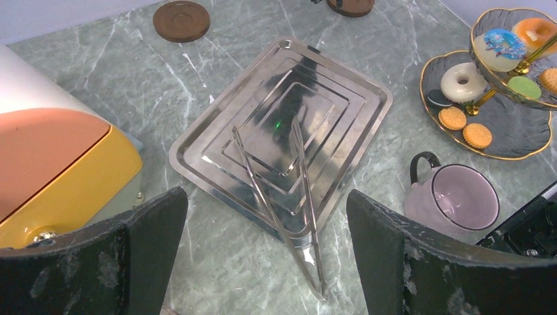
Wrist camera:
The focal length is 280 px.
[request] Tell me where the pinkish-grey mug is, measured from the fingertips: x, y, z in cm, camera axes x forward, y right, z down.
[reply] (26.9, 26.5, 4.8)
